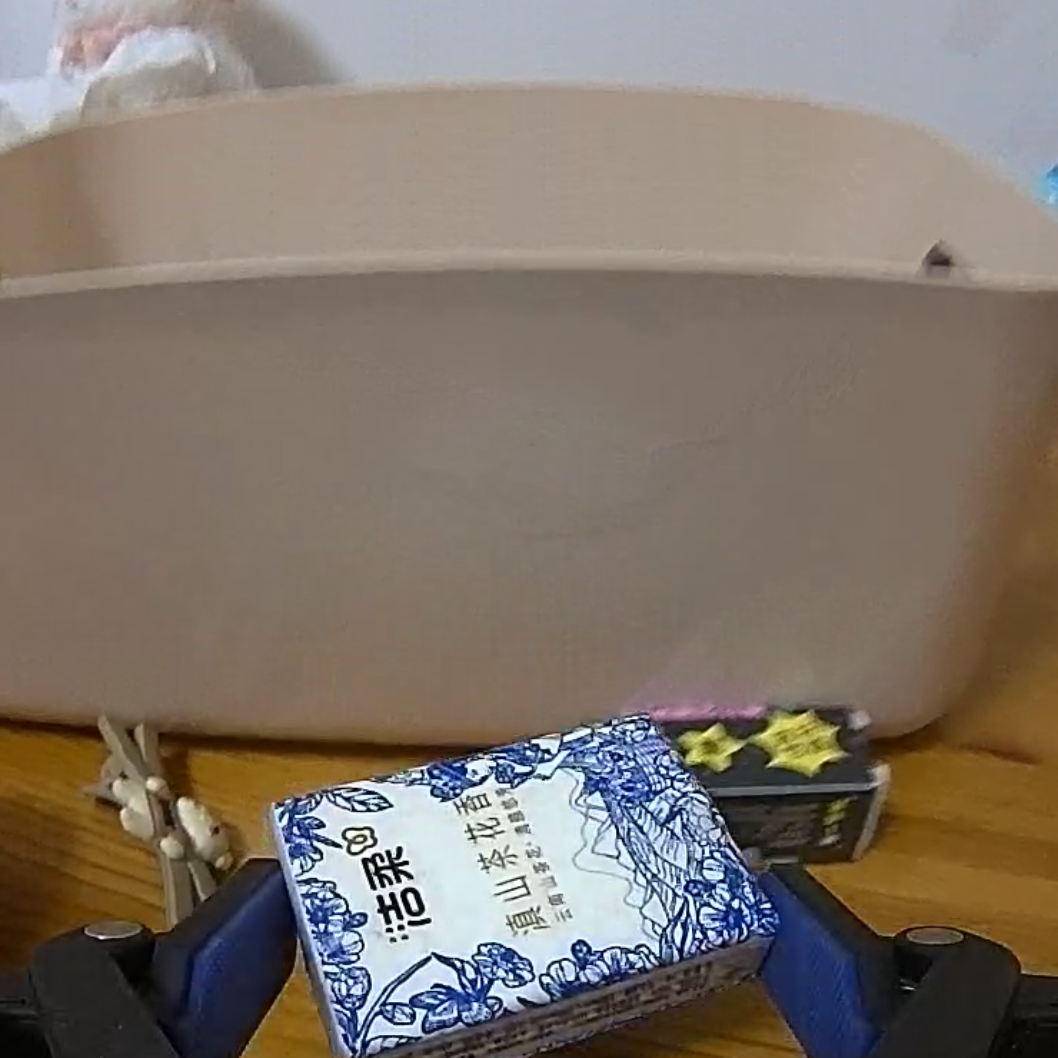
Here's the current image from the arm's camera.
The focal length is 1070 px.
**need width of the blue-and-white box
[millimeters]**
roughly 55 mm

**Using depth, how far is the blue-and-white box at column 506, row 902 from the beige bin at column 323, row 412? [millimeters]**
roughly 91 mm

